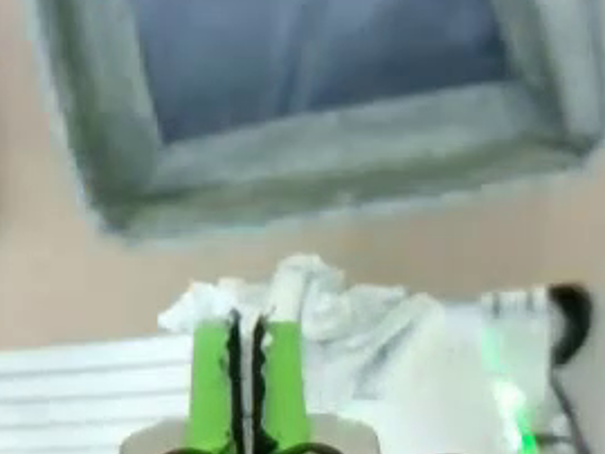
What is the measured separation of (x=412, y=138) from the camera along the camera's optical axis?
0.481m

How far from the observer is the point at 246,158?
48.5 cm

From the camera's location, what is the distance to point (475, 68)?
474mm

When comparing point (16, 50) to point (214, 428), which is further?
point (16, 50)

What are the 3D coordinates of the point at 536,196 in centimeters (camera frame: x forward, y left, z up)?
(51.5, -15.0, 1.8)

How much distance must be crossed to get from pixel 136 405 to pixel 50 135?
334mm

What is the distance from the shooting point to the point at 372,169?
1.551 feet

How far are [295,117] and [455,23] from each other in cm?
10.9

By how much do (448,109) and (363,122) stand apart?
5.2 cm

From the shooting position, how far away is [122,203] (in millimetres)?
468

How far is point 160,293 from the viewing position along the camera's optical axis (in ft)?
1.742

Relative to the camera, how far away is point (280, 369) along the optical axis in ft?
0.449

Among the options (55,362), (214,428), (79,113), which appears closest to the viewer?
(214,428)

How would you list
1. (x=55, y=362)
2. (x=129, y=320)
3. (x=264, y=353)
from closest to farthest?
(x=264, y=353) < (x=129, y=320) < (x=55, y=362)

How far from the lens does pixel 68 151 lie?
0.410 metres

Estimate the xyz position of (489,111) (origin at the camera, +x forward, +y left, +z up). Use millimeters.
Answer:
(478, -112, 67)

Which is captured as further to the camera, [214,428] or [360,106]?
[360,106]

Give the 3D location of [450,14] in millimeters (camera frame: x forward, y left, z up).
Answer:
(461, -87, 121)

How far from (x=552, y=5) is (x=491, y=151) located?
99 millimetres

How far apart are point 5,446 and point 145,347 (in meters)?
0.194

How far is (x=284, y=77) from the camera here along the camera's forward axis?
47.2 cm

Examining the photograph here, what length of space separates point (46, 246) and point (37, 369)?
247mm
